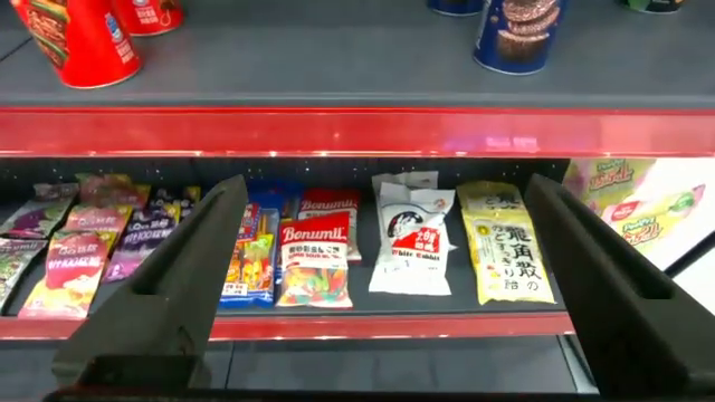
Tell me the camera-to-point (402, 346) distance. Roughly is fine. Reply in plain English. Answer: Point (402, 346) lies at roughly 1.07 m from the camera.
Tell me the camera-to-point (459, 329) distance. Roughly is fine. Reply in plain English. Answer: Point (459, 329) lies at roughly 0.65 m from the camera.
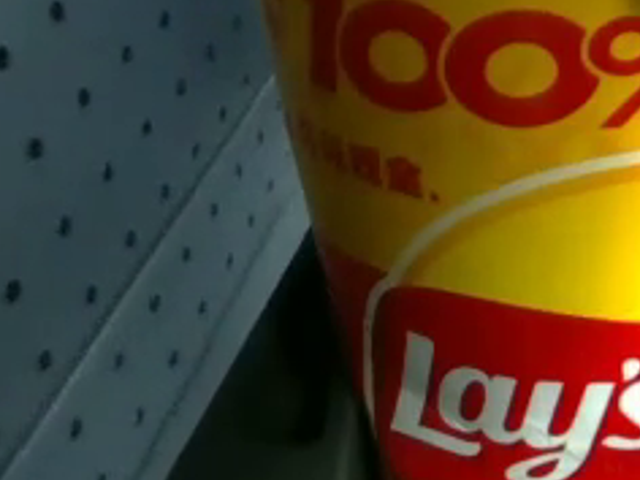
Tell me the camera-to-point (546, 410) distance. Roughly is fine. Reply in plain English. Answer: Point (546, 410) lies at roughly 0.07 m from the camera.
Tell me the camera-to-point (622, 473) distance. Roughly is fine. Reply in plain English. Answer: Point (622, 473) lies at roughly 0.07 m from the camera.
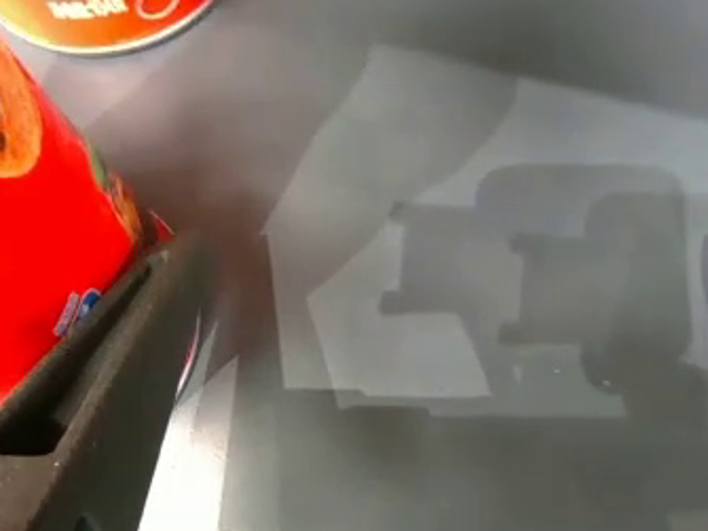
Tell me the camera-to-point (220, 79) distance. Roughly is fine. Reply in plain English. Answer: Point (220, 79) lies at roughly 0.17 m from the camera.
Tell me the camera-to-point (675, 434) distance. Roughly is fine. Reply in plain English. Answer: Point (675, 434) lies at roughly 0.13 m from the camera.
